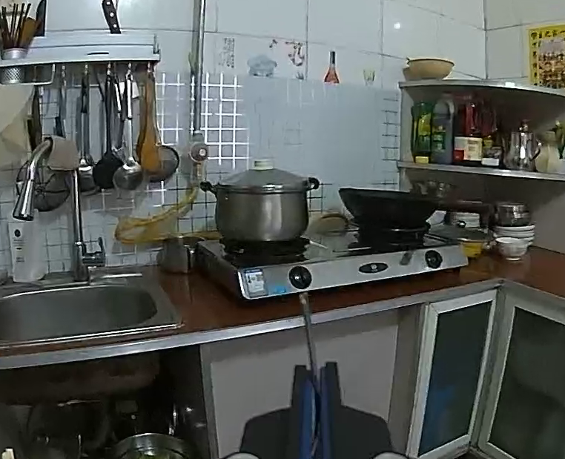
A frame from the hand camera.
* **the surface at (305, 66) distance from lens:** 60.1 inches
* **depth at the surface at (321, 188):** 64.3 inches
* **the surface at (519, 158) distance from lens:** 58.8 inches
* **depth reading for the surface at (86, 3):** 46.4 inches
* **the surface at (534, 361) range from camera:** 46.3 inches
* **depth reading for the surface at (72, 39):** 46.0 inches
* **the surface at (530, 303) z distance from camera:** 45.7 inches
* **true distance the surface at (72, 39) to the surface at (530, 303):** 60.8 inches
